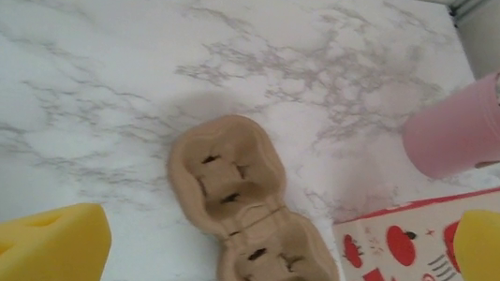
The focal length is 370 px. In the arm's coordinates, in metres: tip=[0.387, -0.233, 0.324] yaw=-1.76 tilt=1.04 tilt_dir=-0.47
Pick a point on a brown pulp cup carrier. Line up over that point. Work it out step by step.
Brown pulp cup carrier: at (277, 276)
Spot straight below the gripper: (145, 270)
Gap right in the image ≈ 0.128 m
Gap up in the image ≈ -0.002 m
Image right, in the arm's axes = (cos(yaw), sin(yaw)) = (cos(-1.76), sin(-1.76)) = (-0.188, -0.982)
Image up, in the arm's axes = (-sin(yaw), cos(yaw)) = (0.982, -0.188)
Move = gap right × image right + gap up × image up = 0.128 × (-0.188, -0.982) + (-0.002) × (0.982, -0.188) = (-0.026, -0.125) m
Goal = tip + move = (0.387, -0.233) + (-0.026, -0.125) = (0.361, -0.358) m
Length of the move = √((-0.026)² + (-0.125)²) = 0.128 m
Lined up before moving (within 0.02 m)? 0.128 ≥ 0.02, so no
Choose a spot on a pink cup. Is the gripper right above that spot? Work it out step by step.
Pink cup: at (463, 132)
Spot straight below the gripper: (145, 270)
Gap right in the image ≈ 0.346 m
Gap up in the image ≈ 0.169 m
Image right, in the arm's axes = (cos(yaw), sin(yaw)) = (cos(-1.76), sin(-1.76)) = (-0.188, -0.982)
Image up, in the arm's axes = (-sin(yaw), cos(yaw)) = (0.982, -0.188)
Move = gap right × image right + gap up × image up = 0.346 × (-0.188, -0.982) + 0.169 × (0.982, -0.188) = (0.101, -0.372) m
Goal = tip + move = (0.387, -0.233) + (0.101, -0.372) = (0.488, -0.605) m
Length of the move = √(0.101² + (-0.372)²) = 0.385 m
Lined up (within 0.02 m)? 0.385 ≥ 0.02, so no
